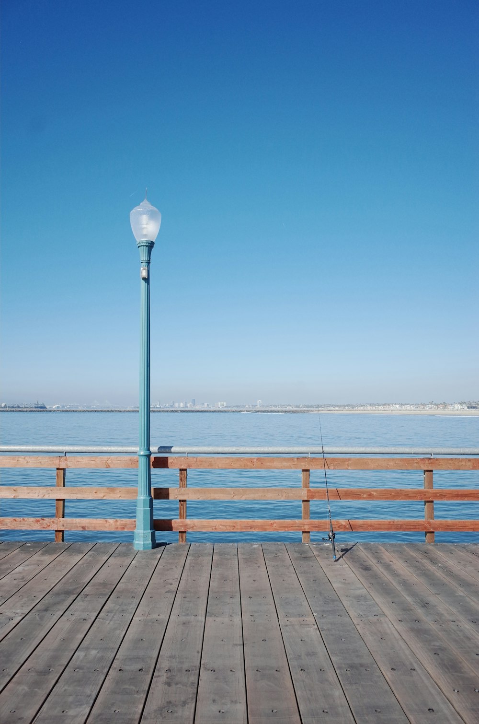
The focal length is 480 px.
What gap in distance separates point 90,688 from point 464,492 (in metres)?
4.05

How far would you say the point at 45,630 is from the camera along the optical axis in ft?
9.85

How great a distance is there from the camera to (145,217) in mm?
5000

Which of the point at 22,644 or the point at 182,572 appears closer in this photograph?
the point at 22,644

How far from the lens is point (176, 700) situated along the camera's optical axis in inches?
89.9

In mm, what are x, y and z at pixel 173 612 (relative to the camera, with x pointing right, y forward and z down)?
(-458, 3295, 1729)

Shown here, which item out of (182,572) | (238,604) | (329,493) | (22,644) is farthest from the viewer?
(329,493)

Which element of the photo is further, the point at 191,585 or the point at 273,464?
the point at 273,464

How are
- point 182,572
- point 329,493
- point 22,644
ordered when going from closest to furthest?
point 22,644 → point 182,572 → point 329,493

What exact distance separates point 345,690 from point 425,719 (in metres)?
0.38

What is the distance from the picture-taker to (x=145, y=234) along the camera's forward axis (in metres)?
5.06

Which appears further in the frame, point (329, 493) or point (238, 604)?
point (329, 493)

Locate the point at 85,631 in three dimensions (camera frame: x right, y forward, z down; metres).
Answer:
(-0.96, 2.99, 1.69)

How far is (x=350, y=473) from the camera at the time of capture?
2025 centimetres

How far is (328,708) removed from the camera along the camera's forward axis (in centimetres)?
222

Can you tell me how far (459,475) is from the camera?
60.5 feet

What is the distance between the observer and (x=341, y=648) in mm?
2791

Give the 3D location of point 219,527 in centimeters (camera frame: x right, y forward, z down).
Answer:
(-20, 492, 171)

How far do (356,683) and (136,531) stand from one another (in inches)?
113

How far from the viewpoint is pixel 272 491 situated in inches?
196

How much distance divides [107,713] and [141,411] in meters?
2.93

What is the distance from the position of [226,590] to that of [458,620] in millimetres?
1649

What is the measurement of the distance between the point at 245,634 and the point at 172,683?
654 millimetres
